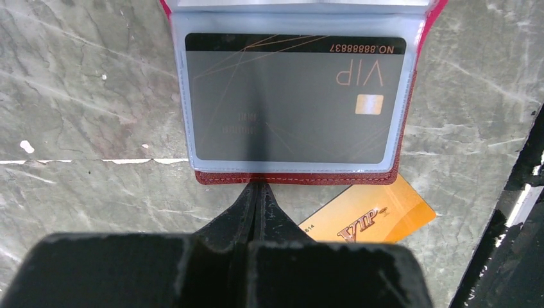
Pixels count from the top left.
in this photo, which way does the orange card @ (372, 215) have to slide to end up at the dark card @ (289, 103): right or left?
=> Left
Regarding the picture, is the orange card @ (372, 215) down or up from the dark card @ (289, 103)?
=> Down
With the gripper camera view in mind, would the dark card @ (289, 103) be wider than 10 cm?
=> No
